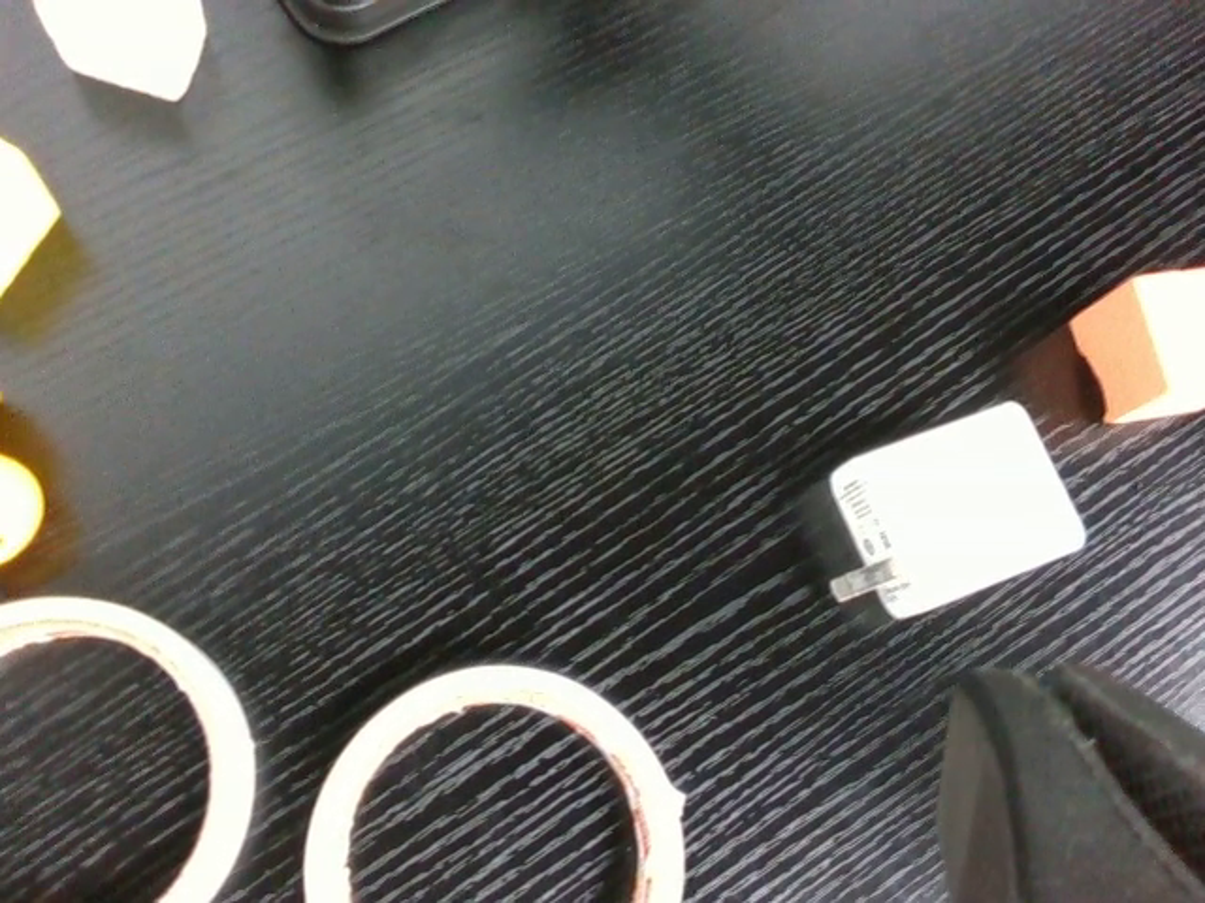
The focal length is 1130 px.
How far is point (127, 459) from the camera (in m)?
0.321
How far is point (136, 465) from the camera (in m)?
0.321
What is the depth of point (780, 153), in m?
0.376
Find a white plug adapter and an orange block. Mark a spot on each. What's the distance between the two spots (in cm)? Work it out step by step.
White plug adapter: at (955, 508), depth ~ 31.6 cm
Orange block: at (1145, 345), depth ~ 33.8 cm
Offset in the image plane ~ 7.9 cm
Depth offset = 33.8 - 31.6 = 2.2 cm
Total distance = sqrt(offset in the image plane**2 + depth offset**2) = sqrt(7.9**2 + 2.2**2) = 8.2 cm
